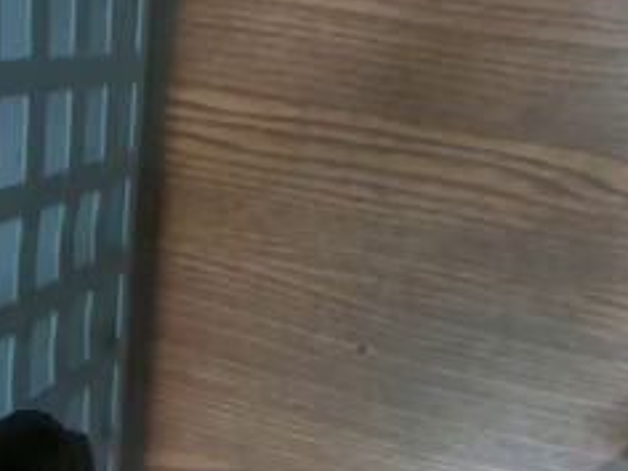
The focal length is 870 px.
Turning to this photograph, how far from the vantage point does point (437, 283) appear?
0.35 m

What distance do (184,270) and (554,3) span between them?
192 millimetres

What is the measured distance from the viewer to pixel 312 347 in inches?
14.77

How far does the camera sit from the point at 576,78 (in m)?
0.31

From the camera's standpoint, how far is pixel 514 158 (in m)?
0.33

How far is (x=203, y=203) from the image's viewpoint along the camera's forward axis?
380 millimetres

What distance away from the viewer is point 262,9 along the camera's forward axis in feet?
1.16

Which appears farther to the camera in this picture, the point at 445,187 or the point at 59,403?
the point at 445,187

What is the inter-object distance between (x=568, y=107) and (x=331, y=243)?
11.2 centimetres

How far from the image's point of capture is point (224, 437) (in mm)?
400

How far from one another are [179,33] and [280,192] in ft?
0.26

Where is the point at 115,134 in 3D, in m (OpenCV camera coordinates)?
(-0.068, -0.036, 0.321)

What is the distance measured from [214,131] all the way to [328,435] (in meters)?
0.14

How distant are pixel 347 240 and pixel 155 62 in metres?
0.11

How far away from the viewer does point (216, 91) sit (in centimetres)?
36.7

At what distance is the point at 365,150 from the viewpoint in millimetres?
349

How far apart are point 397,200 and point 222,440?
136mm

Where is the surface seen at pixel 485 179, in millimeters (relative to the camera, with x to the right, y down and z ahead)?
(67, -22, 333)

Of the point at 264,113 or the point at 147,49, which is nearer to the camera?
the point at 147,49

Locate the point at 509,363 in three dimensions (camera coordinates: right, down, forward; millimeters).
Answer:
(79, 51, 345)
